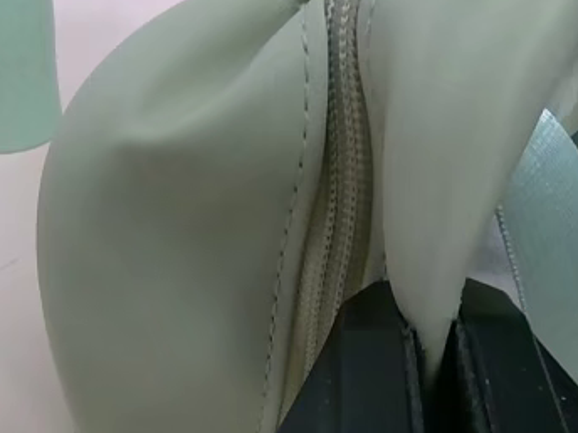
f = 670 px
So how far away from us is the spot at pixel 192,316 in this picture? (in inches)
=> It's 4.5 in away.
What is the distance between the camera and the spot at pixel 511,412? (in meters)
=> Roughly 0.062 m from the viewpoint.
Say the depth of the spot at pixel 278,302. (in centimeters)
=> The spot at pixel 278,302 sits about 10.9 cm away.
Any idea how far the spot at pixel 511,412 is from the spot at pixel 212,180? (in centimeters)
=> My estimate is 6.0 cm.
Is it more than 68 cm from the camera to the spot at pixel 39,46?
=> no
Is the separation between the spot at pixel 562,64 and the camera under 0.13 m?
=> yes
